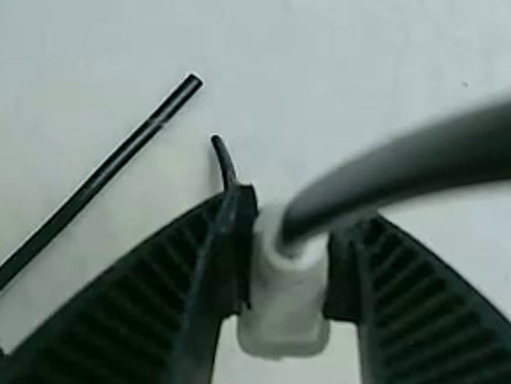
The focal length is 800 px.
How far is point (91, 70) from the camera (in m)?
0.270
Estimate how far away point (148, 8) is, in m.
0.276
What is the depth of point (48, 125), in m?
0.265
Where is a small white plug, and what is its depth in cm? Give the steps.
Pixel: (281, 297)
Opposite edges: (251, 281), (327, 281)
Size in the image = 327 - 251 = 76 px
Physical size ≈ 1.2 cm
Distance = focal length * physical size / size in the image = 800 * 1.2 / 76 = 12.6 cm
